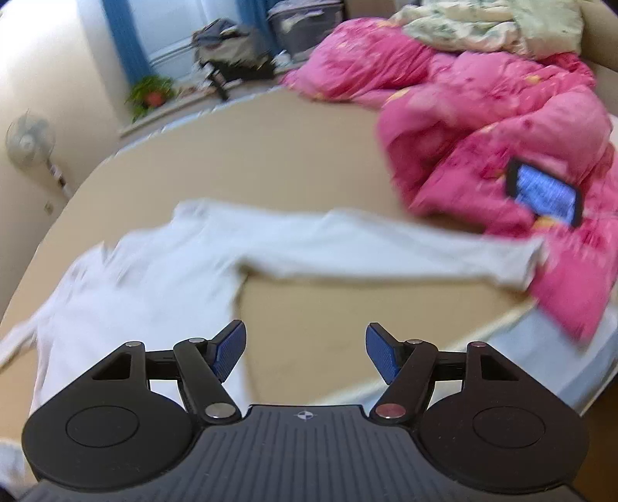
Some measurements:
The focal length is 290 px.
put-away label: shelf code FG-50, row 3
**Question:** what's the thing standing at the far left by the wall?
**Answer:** a fan

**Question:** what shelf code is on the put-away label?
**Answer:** FG-50

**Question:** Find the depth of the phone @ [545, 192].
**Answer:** 32.1 cm

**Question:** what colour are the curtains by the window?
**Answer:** the curtains are blue.

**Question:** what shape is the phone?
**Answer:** it's a rectangle.

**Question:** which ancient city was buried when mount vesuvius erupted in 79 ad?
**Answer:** pompeii

